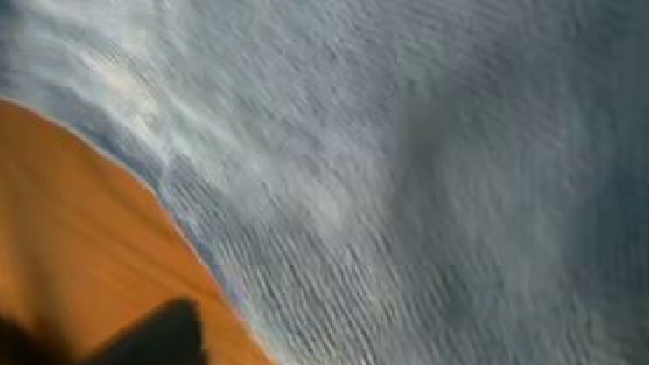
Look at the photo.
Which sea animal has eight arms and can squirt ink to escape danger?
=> An octopus has eight arms and can squirt ink.
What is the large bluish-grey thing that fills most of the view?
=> It looks like a piece of cloth.
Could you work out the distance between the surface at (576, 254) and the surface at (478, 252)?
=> 2.0 centimetres
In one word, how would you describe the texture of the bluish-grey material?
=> Ribbed
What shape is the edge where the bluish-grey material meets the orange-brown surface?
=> A gentle diagonal curve
